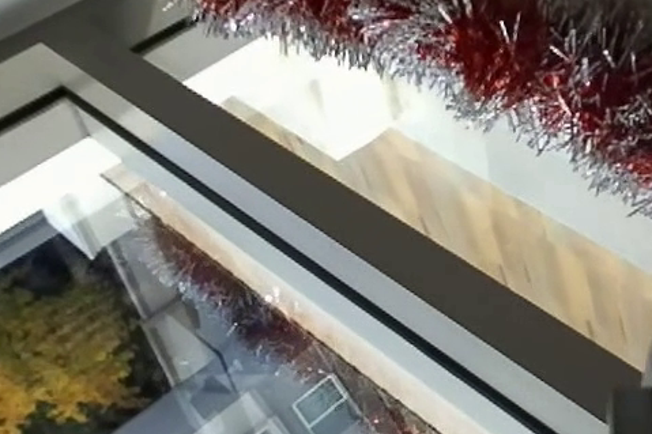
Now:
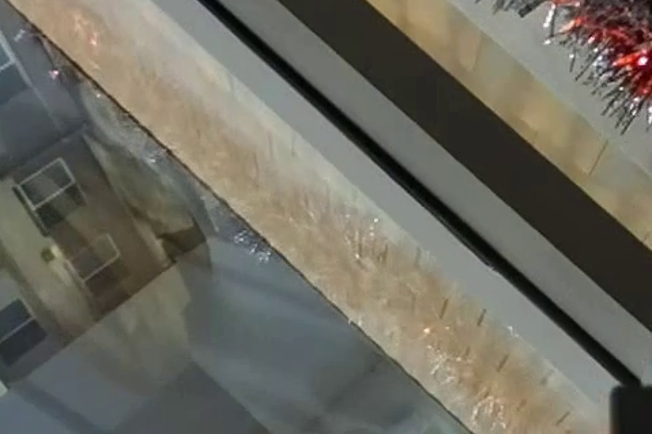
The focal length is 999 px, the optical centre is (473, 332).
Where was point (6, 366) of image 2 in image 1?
out of view
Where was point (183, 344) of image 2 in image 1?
out of view
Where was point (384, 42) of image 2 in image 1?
out of view
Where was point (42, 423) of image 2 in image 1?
out of view
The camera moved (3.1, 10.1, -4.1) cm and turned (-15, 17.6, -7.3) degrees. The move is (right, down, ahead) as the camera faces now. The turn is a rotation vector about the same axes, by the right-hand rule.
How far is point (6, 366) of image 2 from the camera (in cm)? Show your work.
In image 1: out of view, so can't triangulate
Depth ~ 409.0 cm
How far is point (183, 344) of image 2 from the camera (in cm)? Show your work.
In image 1: out of view, so can't triangulate
Depth ~ 425.8 cm
